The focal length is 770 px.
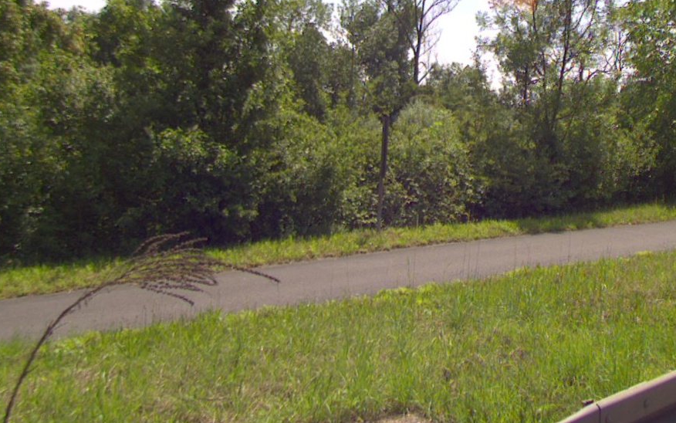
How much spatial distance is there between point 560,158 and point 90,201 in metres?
9.01

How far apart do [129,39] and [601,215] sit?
29.0 ft

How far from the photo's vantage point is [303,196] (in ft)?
41.4

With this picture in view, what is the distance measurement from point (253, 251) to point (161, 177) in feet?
5.53

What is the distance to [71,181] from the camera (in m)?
10.5

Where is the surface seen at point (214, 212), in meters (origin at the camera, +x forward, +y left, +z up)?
(11.31, 1.77, 0.00)

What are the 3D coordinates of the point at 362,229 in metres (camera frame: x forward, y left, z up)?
(12.82, -0.42, -0.29)

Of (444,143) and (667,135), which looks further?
(667,135)

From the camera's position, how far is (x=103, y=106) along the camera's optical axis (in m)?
10.8

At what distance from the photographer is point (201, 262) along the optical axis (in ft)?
33.6

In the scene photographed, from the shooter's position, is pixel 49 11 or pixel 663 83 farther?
pixel 663 83

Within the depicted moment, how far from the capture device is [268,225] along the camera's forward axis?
12136 millimetres

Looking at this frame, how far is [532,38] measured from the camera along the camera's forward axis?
15.5 m

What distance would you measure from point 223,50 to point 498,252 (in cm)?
548

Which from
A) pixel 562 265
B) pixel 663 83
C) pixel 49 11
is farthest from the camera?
pixel 663 83

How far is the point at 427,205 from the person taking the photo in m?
13.5

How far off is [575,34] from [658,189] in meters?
3.96

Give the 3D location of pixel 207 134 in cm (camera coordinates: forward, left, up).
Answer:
(1165, 194, 112)

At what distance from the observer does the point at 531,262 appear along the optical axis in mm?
9466

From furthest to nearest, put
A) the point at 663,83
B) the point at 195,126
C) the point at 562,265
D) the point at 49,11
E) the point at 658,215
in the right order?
the point at 663,83 > the point at 658,215 > the point at 195,126 > the point at 49,11 > the point at 562,265

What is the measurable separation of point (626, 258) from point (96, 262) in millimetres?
6607

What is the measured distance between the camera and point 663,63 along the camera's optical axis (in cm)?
1756

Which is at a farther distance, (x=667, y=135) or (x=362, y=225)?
(x=667, y=135)
